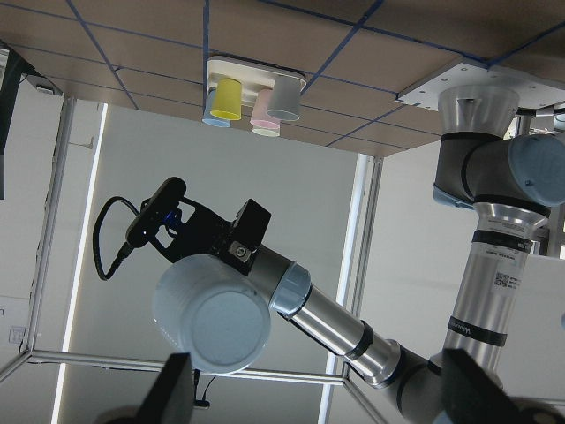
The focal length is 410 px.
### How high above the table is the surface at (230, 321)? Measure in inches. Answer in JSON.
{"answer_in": 15.4}

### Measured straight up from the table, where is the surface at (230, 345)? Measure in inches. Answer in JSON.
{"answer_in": 16.0}

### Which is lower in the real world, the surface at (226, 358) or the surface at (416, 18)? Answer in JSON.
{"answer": "surface at (416, 18)"}

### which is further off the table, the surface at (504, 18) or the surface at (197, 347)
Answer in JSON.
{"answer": "surface at (197, 347)"}

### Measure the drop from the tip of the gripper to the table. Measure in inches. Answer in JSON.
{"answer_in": 14.9}

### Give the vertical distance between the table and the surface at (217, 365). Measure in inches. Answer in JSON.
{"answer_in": 16.5}

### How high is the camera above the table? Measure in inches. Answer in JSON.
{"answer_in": 13.0}

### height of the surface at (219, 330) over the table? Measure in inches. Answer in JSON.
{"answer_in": 15.6}

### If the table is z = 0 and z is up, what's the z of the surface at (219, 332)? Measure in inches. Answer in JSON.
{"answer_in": 15.7}

